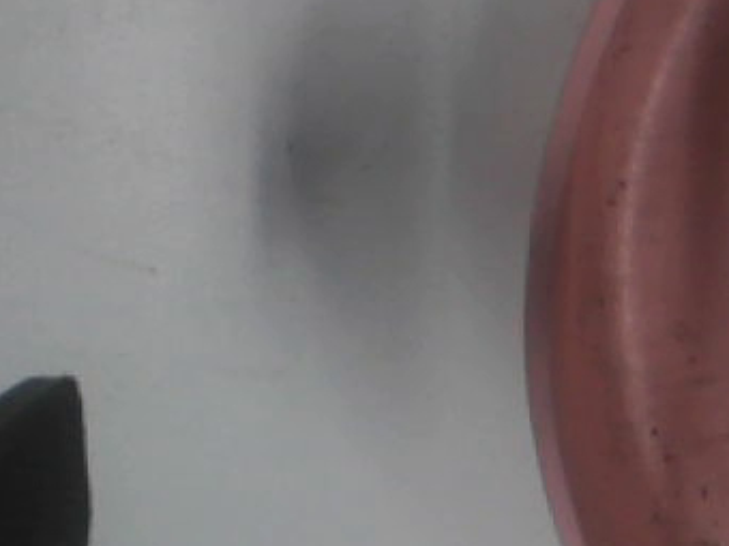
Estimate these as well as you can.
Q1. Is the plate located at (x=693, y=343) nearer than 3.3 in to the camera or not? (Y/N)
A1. N

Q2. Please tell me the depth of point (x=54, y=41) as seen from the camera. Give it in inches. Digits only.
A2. 6.5

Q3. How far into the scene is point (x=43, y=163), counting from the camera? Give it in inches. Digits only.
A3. 6.7

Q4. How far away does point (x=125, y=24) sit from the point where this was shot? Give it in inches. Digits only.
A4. 6.4

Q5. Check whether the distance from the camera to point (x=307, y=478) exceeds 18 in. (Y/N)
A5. N

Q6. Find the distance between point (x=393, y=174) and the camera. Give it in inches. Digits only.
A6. 6.5

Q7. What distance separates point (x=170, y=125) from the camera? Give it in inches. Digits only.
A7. 6.6

